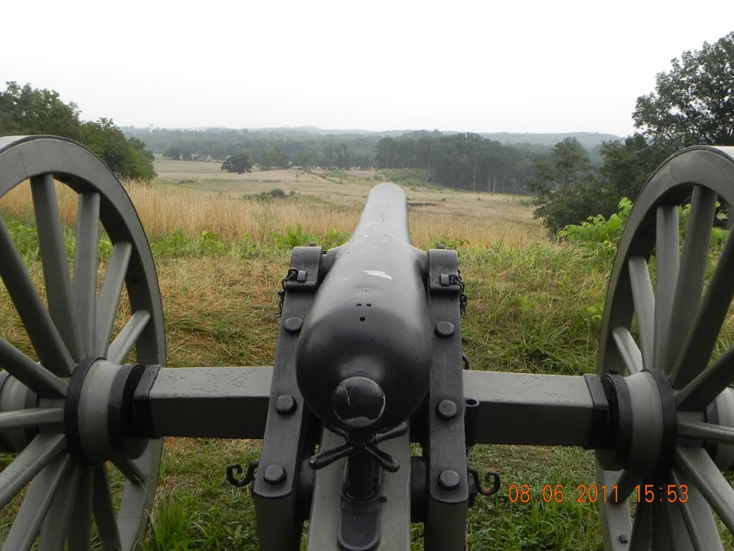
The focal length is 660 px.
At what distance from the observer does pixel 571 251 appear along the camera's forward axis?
592 centimetres

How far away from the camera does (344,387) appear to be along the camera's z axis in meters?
1.20

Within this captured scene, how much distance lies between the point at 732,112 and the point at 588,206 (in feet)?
22.8

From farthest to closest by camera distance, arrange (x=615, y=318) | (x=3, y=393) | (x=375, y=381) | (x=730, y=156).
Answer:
1. (x=615, y=318)
2. (x=3, y=393)
3. (x=730, y=156)
4. (x=375, y=381)

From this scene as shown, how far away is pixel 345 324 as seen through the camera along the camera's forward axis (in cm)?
129

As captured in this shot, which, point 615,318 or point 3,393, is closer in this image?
point 3,393

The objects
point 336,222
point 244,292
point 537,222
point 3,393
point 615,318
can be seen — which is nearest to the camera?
point 3,393

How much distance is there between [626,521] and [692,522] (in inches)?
29.5

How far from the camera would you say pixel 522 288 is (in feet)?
16.1

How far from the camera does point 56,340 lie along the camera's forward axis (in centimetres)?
196

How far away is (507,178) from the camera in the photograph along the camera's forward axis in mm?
54062

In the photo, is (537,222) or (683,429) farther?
(537,222)

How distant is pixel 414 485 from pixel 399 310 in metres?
0.54

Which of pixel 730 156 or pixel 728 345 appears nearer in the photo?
pixel 730 156

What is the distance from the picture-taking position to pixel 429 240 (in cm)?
772

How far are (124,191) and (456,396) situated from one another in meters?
1.50

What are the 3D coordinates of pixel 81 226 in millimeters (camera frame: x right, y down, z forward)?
(-986, -170, 2270)

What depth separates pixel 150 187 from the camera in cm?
1112

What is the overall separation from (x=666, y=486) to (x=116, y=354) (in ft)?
6.15

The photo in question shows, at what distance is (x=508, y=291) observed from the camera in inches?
188

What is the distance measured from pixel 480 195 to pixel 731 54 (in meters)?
24.4

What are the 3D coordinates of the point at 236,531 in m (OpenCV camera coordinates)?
(-0.53, 1.05, 2.70)

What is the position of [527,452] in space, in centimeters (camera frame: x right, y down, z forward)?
(82, 91, 337)
